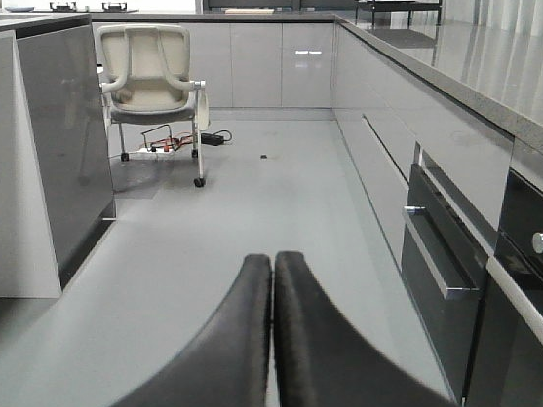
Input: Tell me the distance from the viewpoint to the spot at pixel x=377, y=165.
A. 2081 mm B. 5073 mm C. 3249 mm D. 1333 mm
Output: A.
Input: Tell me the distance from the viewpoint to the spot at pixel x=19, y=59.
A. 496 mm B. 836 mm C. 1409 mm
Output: C.
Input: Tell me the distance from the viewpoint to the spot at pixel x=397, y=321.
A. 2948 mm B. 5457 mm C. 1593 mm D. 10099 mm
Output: C.
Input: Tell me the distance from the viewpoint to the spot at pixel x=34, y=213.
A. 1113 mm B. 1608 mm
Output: B.
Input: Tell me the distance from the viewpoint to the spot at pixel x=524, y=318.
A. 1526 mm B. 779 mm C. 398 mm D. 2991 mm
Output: B.
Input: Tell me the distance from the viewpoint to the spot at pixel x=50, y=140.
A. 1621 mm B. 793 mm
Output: A.
